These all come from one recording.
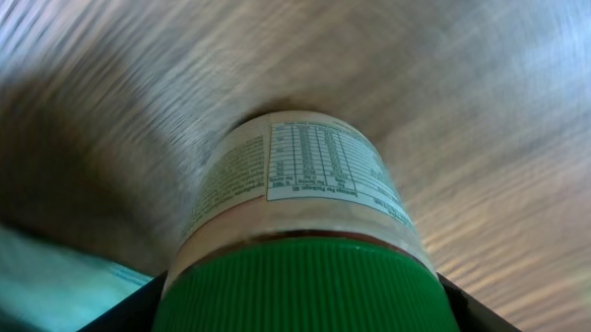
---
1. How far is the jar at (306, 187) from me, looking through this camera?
About 3.0 in from the camera.
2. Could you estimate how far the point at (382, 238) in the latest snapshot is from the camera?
The depth is 2.8 in.
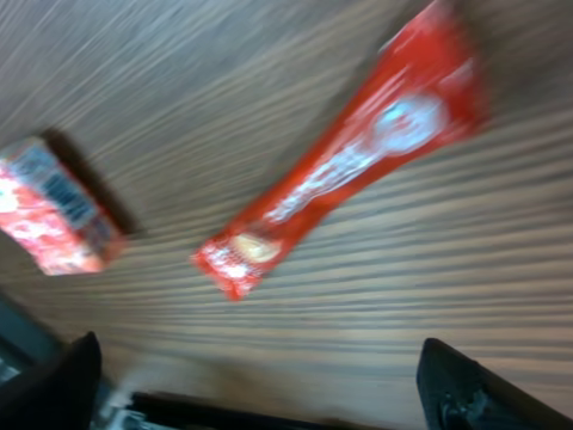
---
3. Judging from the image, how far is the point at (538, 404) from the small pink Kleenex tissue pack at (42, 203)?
7.6 in
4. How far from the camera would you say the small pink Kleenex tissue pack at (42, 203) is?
The depth is 6.8 in.
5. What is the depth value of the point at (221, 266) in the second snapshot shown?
About 7.4 in from the camera.
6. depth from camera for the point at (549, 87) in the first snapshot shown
Roughly 4.4 in.
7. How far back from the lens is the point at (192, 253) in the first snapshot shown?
Roughly 2.9 in.
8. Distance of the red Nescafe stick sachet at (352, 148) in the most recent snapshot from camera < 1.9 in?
No.
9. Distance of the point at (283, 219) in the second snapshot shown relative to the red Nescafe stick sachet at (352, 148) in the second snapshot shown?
About 1.6 in apart.
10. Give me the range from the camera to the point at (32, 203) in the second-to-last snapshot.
That's 5.2 in.
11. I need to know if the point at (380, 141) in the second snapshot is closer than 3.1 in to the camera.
No.
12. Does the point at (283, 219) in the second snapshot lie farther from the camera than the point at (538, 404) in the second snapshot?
Yes.
